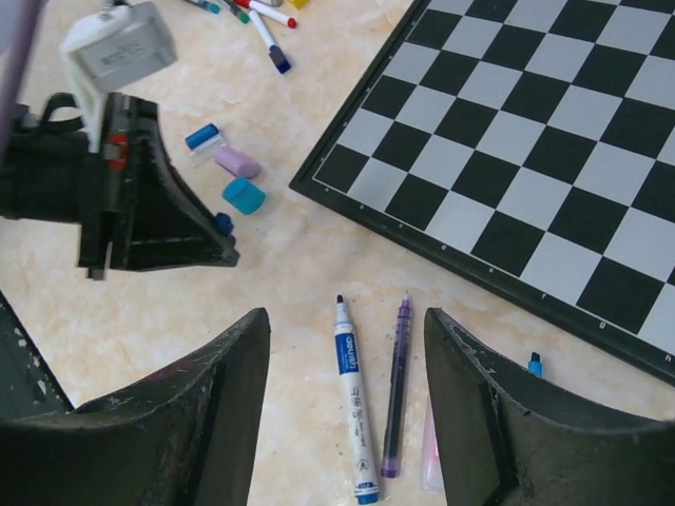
* **camera-to-spot at [168, 308] distance:** 0.408 metres.
* **real distance the spot at [327, 66] to the spot at [348, 376]:** 0.291 metres.
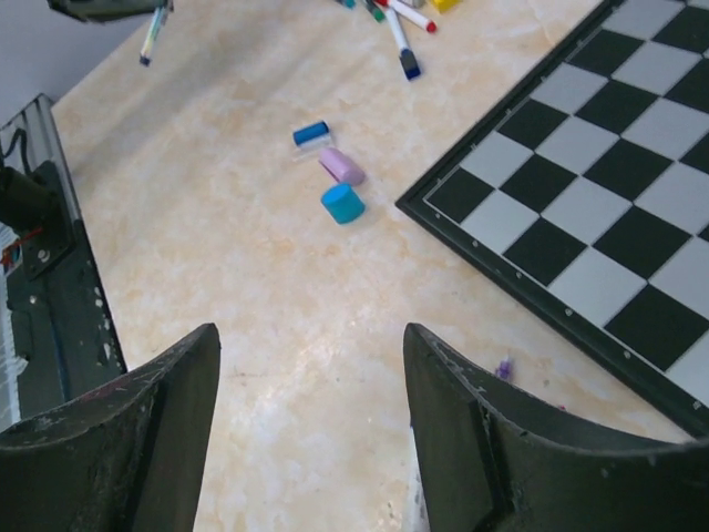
* **camera-to-spot at [120, 401] distance:** 0.083 metres.
* **real distance the spot at [183, 193] to the spot at [120, 401]:** 0.445 metres.
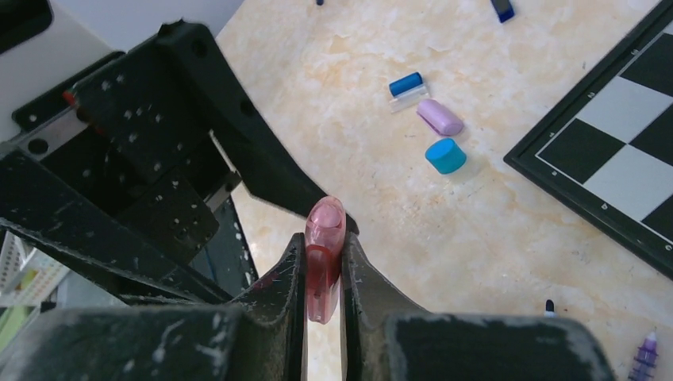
* **camera-to-spot at [499, 127] distance:** 0.285 metres.
* **real distance the spot at [499, 127] to the spot at [532, 119]:** 0.025 metres.
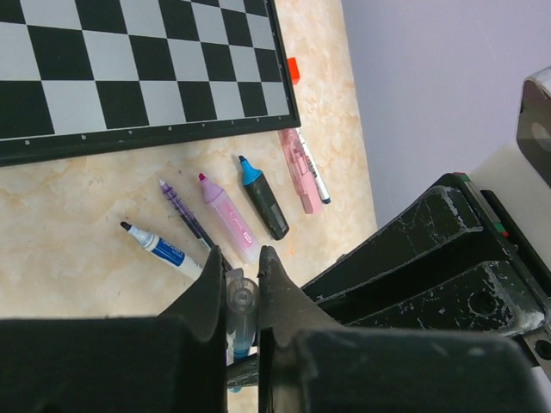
* **camera-to-spot at [123, 58] distance:** 0.271 metres.
* **real distance the spot at [328, 311] to the spot at [455, 50]:** 0.522 metres.
